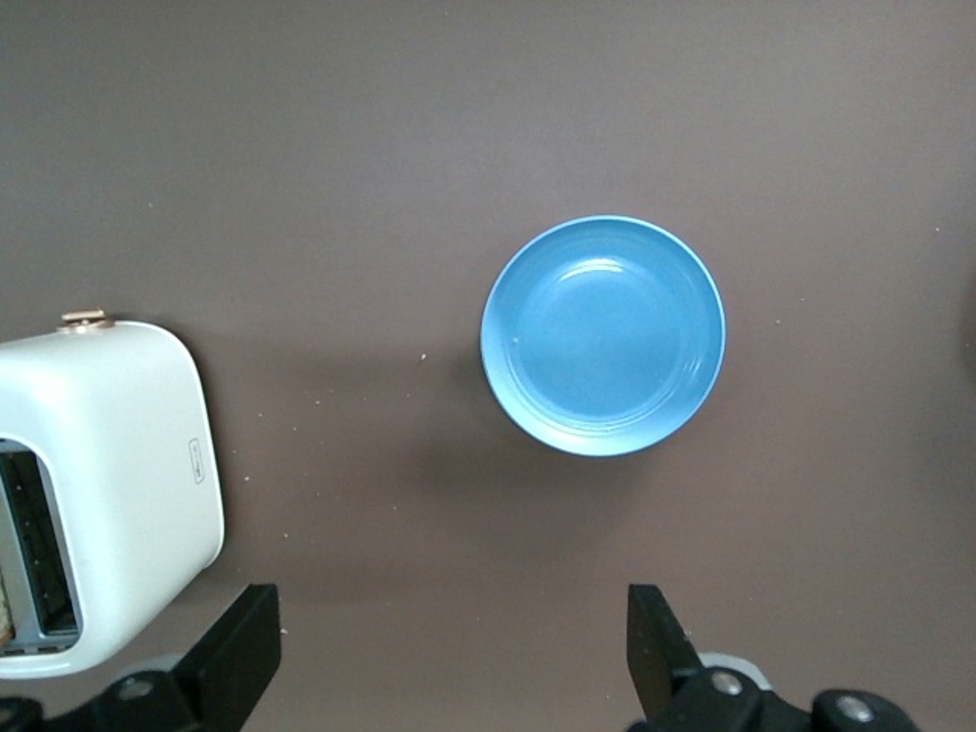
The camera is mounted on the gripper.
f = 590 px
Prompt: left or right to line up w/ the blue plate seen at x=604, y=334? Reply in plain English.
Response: To reach the blue plate, the hand has to go right.

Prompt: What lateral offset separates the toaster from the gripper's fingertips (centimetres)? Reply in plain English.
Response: The lateral shift required before the jaws line up with the toaster is 24.2cm to the left.

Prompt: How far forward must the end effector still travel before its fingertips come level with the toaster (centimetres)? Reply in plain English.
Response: The axial distance from the jaws to the toaster is 21.8cm.

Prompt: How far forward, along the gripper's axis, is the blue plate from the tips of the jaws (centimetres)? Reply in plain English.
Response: Measured along the approach axis, the fingertips are short of the blue plate by 34.3cm.

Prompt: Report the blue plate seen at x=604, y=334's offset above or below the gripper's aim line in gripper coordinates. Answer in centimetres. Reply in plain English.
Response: For the arm to point straight at the blue plate seen at x=604, y=334, its up/down shift in the gripper's frame is 6.4cm up.

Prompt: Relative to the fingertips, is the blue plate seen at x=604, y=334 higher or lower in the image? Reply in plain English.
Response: In the image, the blue plate seen at x=604, y=334 appears higher than the fingertips.

